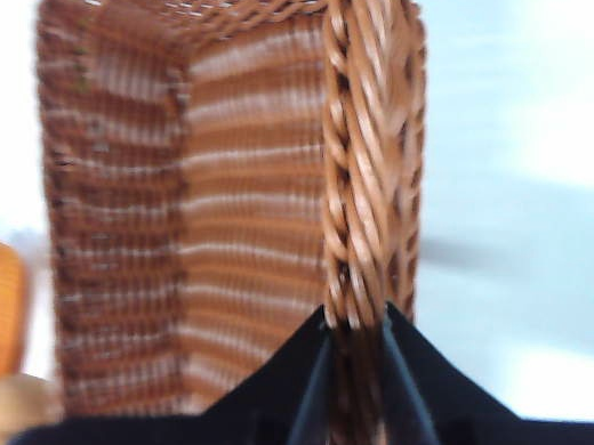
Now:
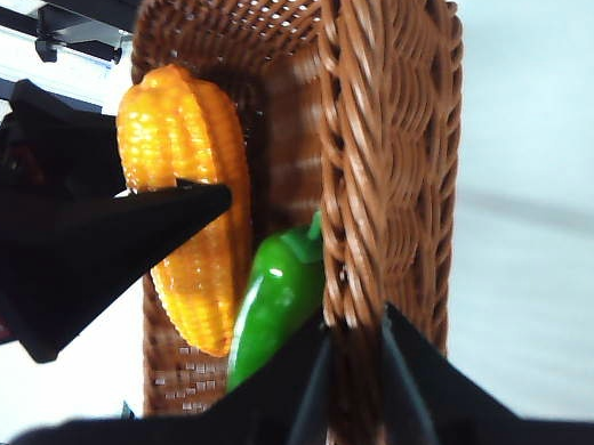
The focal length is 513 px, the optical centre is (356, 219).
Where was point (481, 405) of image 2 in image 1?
on the gripper
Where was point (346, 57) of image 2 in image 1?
moved
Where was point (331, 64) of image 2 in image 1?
moved
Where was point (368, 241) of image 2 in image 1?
moved
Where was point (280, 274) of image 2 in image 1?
out of view
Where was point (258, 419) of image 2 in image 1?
on the gripper
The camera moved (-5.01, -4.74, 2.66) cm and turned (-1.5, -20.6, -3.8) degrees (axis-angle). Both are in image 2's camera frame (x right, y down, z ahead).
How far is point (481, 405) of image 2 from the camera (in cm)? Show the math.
In image 1: it moves with the camera, so can't triangulate
Depth by eye ≈ 8.3 cm
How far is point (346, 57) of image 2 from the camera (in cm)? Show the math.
In image 1: it moved, so can't triangulate
Depth by eye ≈ 11.3 cm
